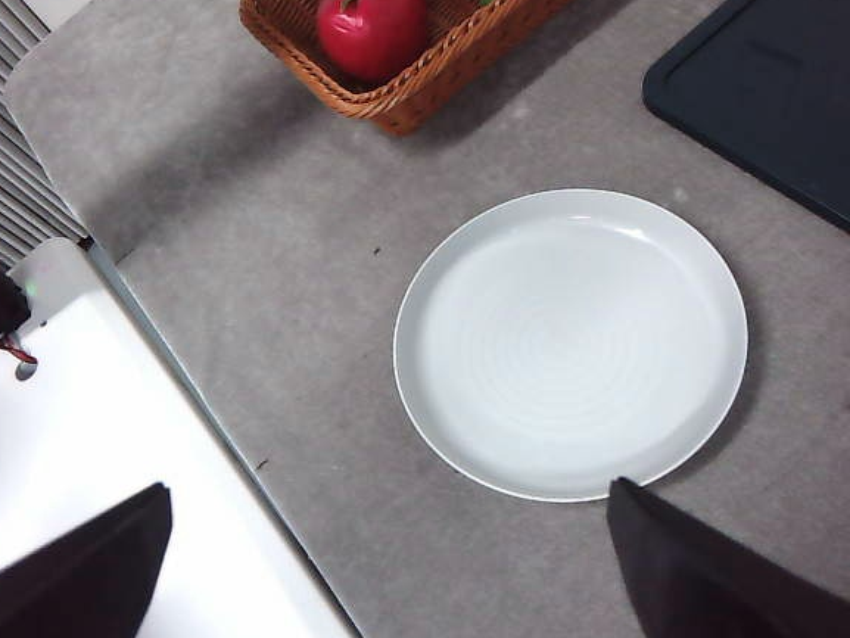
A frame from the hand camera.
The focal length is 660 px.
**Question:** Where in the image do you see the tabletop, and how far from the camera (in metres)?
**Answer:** <277, 255>, 0.476 meters

